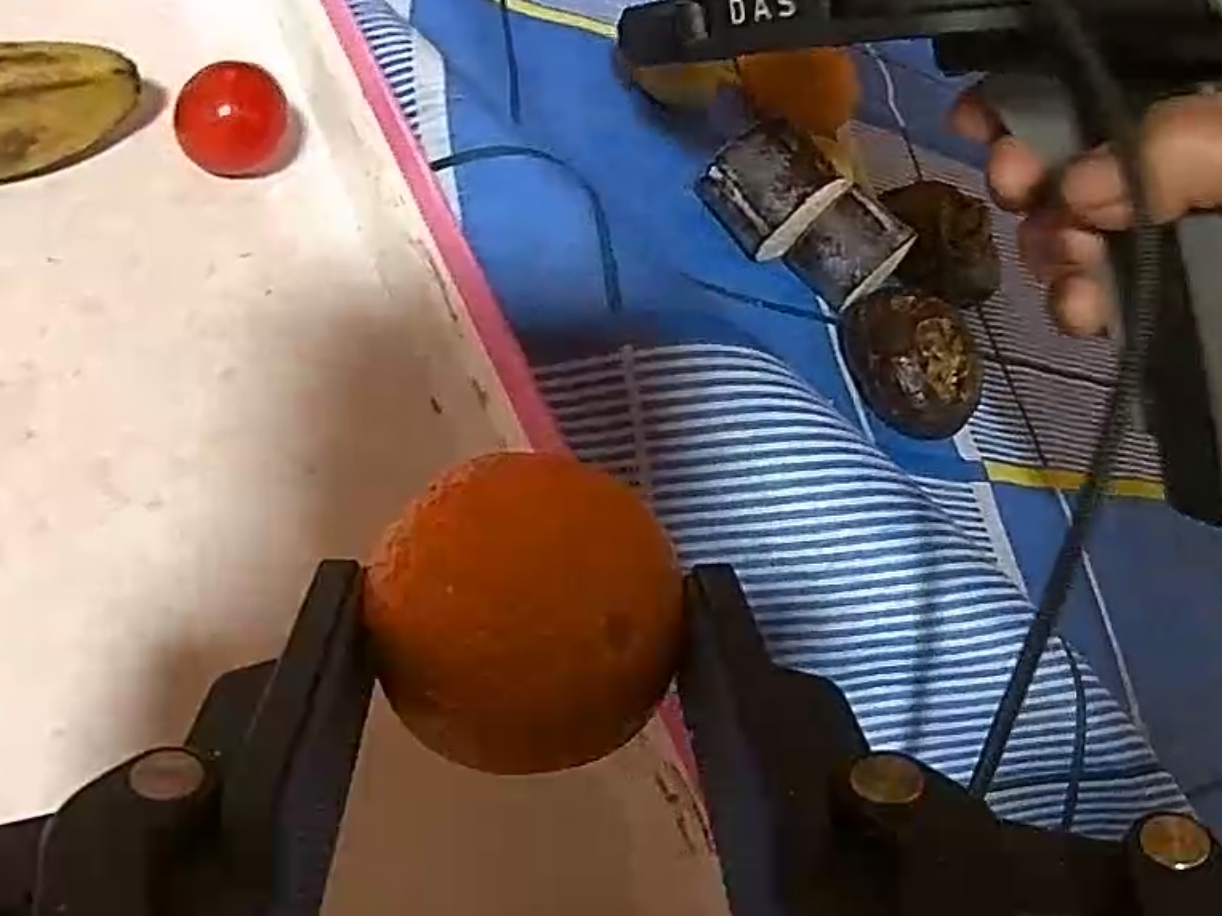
Query: Out of the large orange at pixel <524, 588> and the cherry tomato at pixel <229, 111>, which is bigger in real life?
A) the cherry tomato B) the large orange
Result: B
Query: Which way, left or right, should the cherry tomato at pixel <229, 111> be dragged across the image to reach the large orange at pixel <524, 588>?
A) right B) left
Result: A
Query: Is the large orange at pixel <524, 588> farther from or closer to the camera than the cherry tomato at pixel <229, 111>? State which.
A) farther B) closer
Result: B
